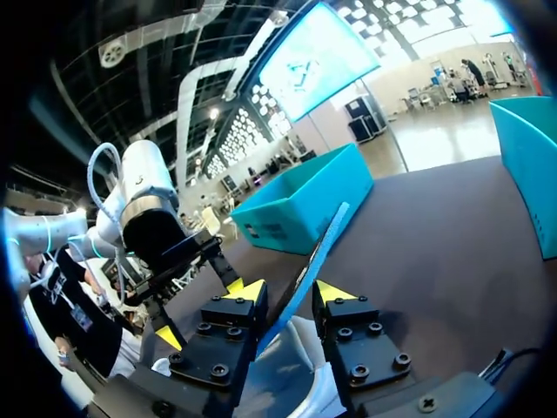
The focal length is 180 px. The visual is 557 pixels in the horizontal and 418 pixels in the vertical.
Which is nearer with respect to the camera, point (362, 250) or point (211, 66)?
point (362, 250)

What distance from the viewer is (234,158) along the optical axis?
21.911 feet

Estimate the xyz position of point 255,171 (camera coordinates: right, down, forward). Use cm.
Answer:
(-132.2, -159.2, 669.7)

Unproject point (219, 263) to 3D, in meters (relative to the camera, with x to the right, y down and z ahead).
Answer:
(-0.082, 0.057, 0.197)

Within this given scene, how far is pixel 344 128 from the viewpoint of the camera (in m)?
4.770

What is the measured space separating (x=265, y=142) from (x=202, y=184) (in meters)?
2.899

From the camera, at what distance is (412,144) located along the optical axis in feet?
8.978

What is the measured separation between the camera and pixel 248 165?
665.2 cm

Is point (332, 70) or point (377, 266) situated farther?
point (332, 70)

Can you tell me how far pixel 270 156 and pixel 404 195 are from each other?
6.519 metres

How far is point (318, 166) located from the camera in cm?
60.2

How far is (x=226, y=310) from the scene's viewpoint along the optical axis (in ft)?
0.241

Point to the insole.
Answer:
[317, 249]

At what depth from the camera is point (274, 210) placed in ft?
1.216

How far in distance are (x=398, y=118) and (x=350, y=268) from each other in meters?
6.244

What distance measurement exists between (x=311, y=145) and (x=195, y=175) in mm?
4617

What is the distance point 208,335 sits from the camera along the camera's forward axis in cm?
6.2
